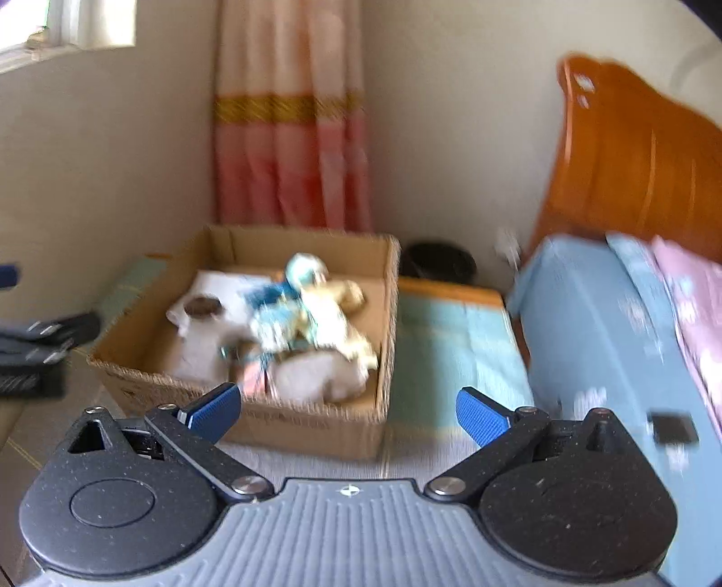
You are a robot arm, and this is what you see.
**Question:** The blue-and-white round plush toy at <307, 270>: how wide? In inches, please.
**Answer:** 1.8 in

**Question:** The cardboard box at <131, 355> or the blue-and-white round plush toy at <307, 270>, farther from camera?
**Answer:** The blue-and-white round plush toy

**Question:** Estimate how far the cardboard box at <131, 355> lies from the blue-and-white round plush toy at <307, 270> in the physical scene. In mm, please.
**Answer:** 210 mm

